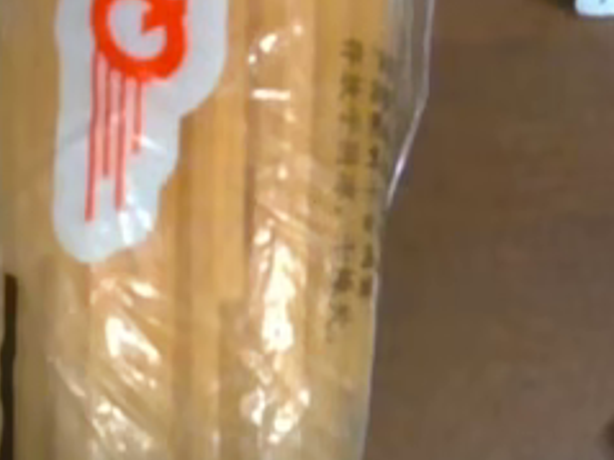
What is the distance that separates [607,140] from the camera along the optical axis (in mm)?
477

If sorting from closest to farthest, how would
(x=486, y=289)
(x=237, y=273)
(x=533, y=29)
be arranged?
(x=237, y=273) < (x=486, y=289) < (x=533, y=29)

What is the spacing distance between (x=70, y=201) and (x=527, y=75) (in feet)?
1.47

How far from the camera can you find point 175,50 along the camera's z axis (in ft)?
0.21

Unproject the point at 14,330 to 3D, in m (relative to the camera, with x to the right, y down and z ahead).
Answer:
(-0.024, 0.008, 0.065)

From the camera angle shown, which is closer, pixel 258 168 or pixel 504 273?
pixel 258 168

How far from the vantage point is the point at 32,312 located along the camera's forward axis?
0.07m

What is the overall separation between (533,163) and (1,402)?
0.43 meters

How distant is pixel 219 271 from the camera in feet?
0.22

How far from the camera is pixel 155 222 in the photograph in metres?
0.07

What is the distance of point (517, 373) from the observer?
0.44 m

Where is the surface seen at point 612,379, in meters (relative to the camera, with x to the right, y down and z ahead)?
(0.147, 0.072, 0.445)

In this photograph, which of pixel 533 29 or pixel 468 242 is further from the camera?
pixel 533 29

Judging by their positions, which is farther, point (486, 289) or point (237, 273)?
point (486, 289)

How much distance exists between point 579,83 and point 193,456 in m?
0.46

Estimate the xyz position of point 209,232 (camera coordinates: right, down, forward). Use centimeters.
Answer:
(-0.8, 0.0, 6.6)

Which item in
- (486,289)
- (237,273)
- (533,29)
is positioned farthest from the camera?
(533,29)

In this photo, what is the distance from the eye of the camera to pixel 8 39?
66 mm

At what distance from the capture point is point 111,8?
64 millimetres

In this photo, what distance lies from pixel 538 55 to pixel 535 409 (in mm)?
192

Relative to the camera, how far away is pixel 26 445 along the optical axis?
0.07m
